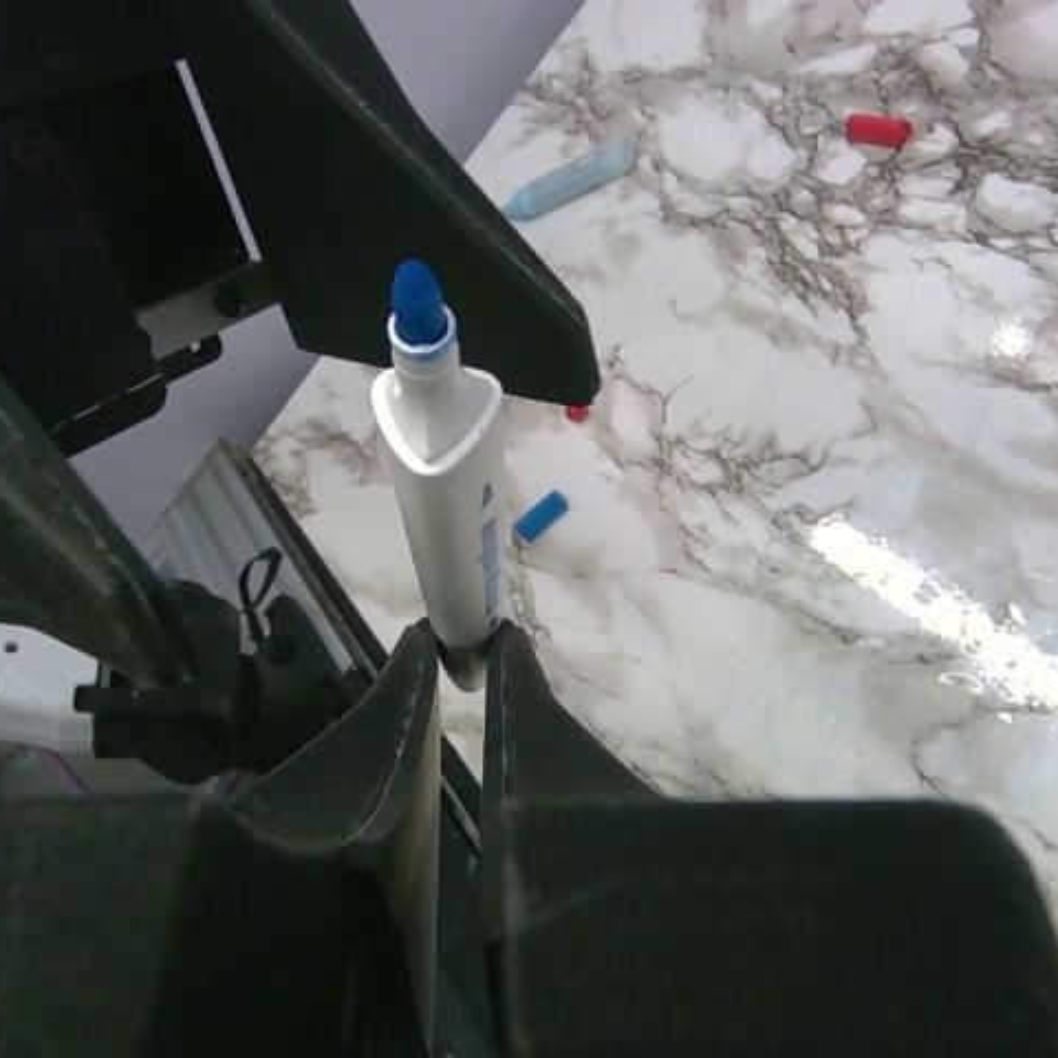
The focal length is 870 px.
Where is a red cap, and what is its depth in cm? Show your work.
Pixel: (876, 131)
Endpoints: (847, 126), (909, 134)
Span in pixels = sqrt((909 - 847)**2 + (134 - 126)**2) = 63 px
True span ~ 3.0 cm
Distance = focal length * true span / span in pixels = 870 * 3.0 / 63 = 41.4 cm
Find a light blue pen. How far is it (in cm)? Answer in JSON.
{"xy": [605, 164], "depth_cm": 53.3}
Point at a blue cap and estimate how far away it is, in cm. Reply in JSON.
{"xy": [419, 314], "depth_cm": 7.6}
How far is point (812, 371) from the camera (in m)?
0.407
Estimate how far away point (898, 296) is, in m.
0.394
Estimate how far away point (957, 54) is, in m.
0.422
